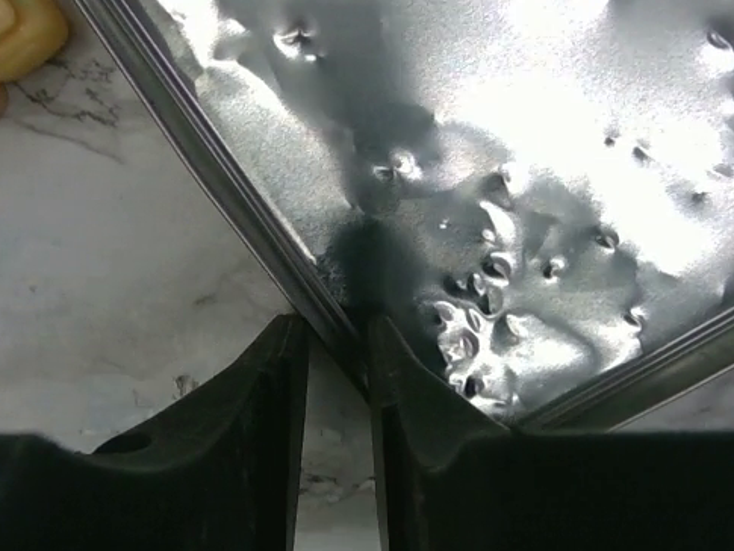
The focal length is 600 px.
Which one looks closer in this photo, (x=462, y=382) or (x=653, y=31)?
(x=653, y=31)

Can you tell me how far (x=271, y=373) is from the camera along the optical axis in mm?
106

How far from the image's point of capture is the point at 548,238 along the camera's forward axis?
0.14m

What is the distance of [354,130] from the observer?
0.14 metres

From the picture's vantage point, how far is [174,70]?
13.8 centimetres

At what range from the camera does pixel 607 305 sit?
0.489ft

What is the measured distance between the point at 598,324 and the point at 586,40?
2.70 inches

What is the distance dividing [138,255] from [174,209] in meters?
0.01

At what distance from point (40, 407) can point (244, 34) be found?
0.371 ft

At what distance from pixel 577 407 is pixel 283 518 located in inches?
3.17

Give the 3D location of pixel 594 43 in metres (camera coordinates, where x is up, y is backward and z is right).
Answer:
(0.053, -0.134, 0.052)

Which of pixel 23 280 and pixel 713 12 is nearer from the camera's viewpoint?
pixel 713 12

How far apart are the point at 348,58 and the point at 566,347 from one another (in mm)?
89

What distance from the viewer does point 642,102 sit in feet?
0.45

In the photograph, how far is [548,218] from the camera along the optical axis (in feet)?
0.47

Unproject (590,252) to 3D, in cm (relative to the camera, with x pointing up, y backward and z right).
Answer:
(0.6, -14.6, 5.5)

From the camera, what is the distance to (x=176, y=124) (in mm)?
142

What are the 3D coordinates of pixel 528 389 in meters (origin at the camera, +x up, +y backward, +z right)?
(-0.029, -0.155, 0.042)

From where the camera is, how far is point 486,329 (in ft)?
0.50
